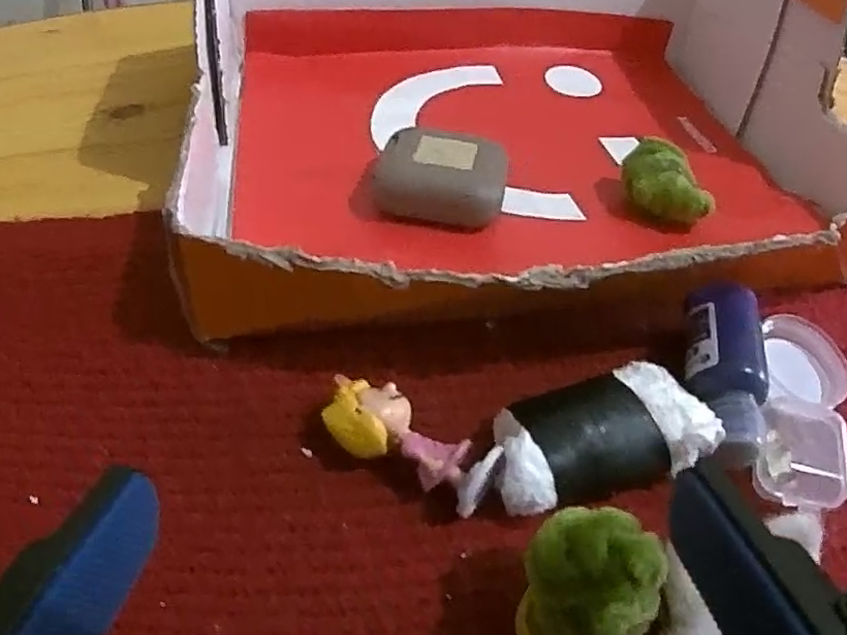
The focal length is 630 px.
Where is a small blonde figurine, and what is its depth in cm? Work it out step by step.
Position in the image: (368, 421)
Endpoints: (331, 398), (462, 463)
Size in pixels = sqrt((462 - 331)^2 + (463 - 398)^2) = 146 px
Actual size: about 3.7 cm
Depth = focal length * actual size / size in pixels = 630 * 3.7 / 146 = 16.0 cm
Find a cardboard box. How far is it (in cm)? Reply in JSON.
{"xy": [752, 16], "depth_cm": 28.3}
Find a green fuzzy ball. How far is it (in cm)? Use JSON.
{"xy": [592, 561], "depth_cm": 11.8}
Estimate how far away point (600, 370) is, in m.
0.194
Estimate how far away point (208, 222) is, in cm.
20.3
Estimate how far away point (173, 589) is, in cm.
13.6
